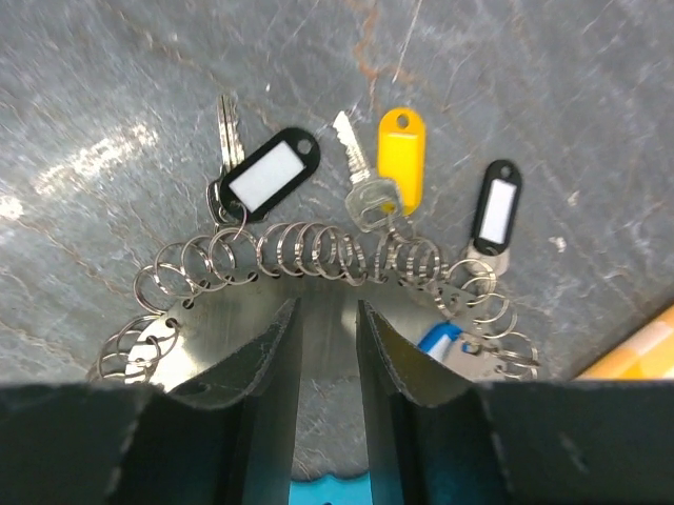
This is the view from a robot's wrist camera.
If objects are stored in an array ordered by image column, with index 0 at the left, which gets the last index: the black tag at (262,173) or the yellow tag at (400,153)? Answer: the yellow tag
Asked which side of the yellow tag at (400,153) the black tag at (262,173) is on, which answer would be a lie, right or left? Answer: right
